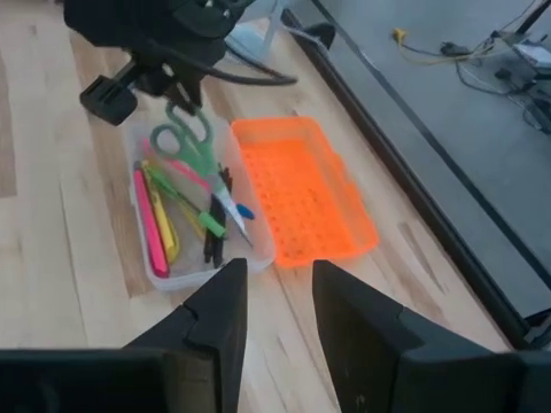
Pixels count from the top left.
Question: To set a block down between the orange lid at (321, 227) and the green-handled scissors at (194, 155) in the image, which side of the green-handled scissors at (194, 155) should it go on, left or right?
Answer: Right

Question: Going straight to the yellow marker at (169, 236) from the orange lid at (321, 227), does the wrist move toward the image's right or left side?
Answer: Left

Question: If the hand sits mid-frame, which side of it, left or right, has more room to spare because of the yellow marker at (169, 236)?
Answer: Right

Question: In image coordinates where y increases downward, which object has the smaller y value: the orange lid at (321, 227) or the green-handled scissors at (194, 155)?
Answer: The green-handled scissors

